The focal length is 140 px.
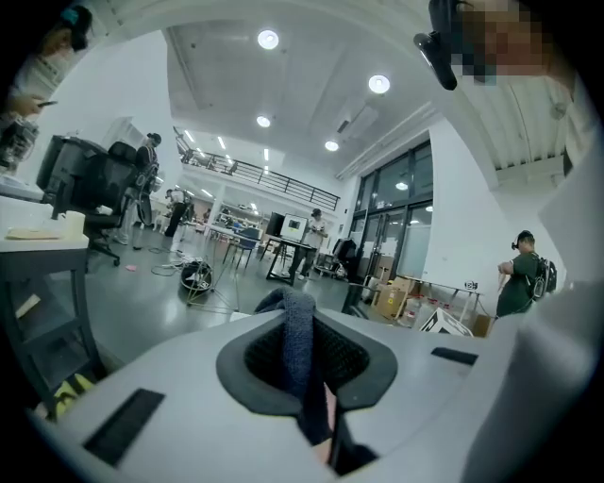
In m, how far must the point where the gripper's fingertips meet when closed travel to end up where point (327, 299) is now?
2.486

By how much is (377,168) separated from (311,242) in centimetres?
444.3

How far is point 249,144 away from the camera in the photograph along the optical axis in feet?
16.909

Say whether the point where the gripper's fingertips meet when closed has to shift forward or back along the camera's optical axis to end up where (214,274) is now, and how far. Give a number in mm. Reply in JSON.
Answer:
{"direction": "forward", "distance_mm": 1688}

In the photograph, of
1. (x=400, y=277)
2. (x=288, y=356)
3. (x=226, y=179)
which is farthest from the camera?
(x=226, y=179)

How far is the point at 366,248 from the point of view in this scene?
4561mm

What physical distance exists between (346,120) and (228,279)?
5277 mm

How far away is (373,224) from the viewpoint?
182.44 inches

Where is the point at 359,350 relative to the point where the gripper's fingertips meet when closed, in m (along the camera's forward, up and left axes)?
(-0.053, -0.002, -0.021)

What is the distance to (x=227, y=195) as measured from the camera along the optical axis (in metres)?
5.364

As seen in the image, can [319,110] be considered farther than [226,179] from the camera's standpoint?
No

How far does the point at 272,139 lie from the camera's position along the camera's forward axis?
5.035 metres

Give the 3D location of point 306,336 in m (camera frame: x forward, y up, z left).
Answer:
(0.081, -0.062, -0.004)

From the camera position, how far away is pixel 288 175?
19.565 feet

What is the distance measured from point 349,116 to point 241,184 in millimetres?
4547

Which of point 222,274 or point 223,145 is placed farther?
point 223,145

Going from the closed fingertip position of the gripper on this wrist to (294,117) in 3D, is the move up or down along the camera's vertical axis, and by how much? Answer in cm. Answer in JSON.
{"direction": "up", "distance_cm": 418.3}

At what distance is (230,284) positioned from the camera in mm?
1728

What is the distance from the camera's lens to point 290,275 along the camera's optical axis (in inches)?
106.29

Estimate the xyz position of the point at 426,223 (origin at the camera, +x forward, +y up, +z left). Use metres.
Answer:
(2.826, 0.385, -3.086)

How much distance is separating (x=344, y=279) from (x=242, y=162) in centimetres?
609.6

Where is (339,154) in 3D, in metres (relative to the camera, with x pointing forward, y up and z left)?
(5.239, 3.460, -1.608)

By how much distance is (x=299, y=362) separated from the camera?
0.072 meters

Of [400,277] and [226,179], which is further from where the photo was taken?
[226,179]

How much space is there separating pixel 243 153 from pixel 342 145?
162.86 inches

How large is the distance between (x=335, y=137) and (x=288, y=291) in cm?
591.1

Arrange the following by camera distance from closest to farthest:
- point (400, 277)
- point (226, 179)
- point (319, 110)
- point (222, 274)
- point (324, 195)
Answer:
point (222, 274), point (400, 277), point (319, 110), point (226, 179), point (324, 195)
